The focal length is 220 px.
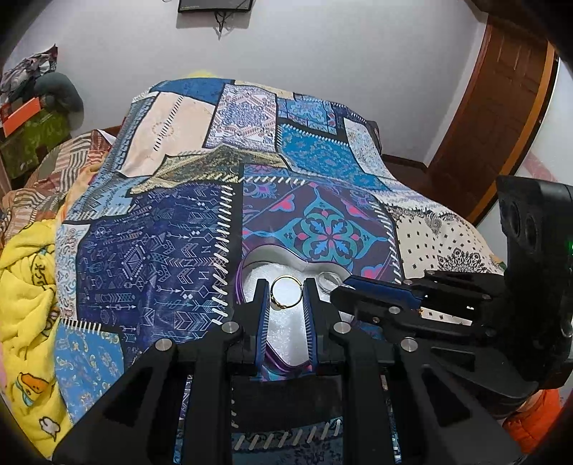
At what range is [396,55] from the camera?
1047 mm

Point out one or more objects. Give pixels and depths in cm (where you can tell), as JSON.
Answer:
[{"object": "gold ring", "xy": [285, 293]}, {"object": "yellow blanket", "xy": [25, 297]}, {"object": "wooden door", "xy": [501, 118]}, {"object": "silver band", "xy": [328, 277]}, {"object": "heart-shaped box", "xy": [250, 267], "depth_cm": 17.5}]

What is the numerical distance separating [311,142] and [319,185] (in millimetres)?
314

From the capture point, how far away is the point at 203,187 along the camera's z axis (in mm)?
244

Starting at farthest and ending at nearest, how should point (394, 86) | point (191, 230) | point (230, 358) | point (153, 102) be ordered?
point (394, 86) > point (153, 102) > point (191, 230) > point (230, 358)

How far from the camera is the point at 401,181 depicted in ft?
5.433

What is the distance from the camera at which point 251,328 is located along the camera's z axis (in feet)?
0.263

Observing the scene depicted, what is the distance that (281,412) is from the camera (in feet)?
0.381

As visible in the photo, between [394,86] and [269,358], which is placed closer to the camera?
[269,358]

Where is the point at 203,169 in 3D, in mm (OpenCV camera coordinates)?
(-125, -91, 301)

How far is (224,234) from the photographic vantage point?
0.208m

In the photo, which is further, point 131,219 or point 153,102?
point 153,102

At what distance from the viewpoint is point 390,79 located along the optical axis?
3.933 ft

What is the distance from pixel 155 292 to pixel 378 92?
1737 millimetres

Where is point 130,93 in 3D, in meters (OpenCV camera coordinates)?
(-0.963, -0.842, 0.893)

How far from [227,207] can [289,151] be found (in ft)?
1.049

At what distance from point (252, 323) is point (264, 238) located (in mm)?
135

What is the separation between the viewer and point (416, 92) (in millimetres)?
1295
